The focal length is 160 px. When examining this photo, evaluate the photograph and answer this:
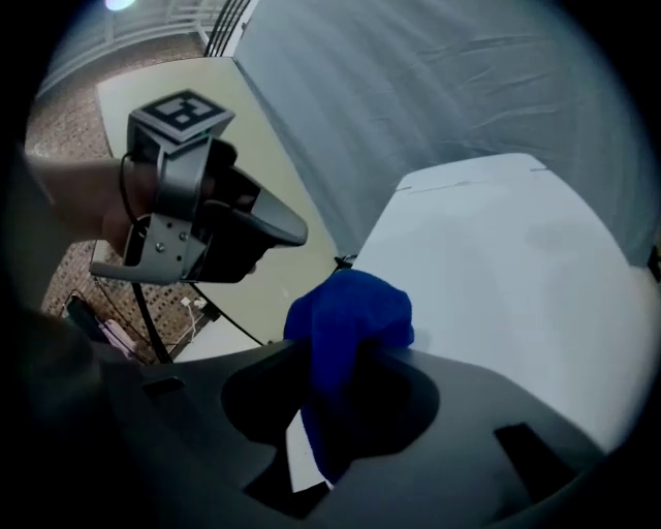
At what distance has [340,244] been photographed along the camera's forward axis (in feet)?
3.588

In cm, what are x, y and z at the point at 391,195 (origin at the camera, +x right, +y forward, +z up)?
(27.1, 64.6, 29.2)

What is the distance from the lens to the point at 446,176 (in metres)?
0.311

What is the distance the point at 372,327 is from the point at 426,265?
5.08 inches

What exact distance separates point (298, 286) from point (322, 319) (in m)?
0.827

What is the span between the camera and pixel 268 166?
0.778 metres

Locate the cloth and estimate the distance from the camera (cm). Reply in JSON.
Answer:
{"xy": [345, 325], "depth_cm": 8.4}

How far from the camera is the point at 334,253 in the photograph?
1.083 metres

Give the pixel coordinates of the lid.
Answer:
[496, 257]

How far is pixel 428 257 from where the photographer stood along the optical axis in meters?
0.180

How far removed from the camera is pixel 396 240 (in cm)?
23.9

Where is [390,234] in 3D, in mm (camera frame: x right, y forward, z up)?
(102, 256, 46)

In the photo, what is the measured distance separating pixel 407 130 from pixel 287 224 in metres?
0.611

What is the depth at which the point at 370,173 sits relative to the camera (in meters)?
0.641

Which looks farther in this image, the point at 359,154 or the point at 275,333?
the point at 275,333

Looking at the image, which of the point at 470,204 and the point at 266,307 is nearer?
the point at 470,204

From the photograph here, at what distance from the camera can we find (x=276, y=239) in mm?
139

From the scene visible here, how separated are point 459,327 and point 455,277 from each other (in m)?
0.057

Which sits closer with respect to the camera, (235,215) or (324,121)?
(235,215)
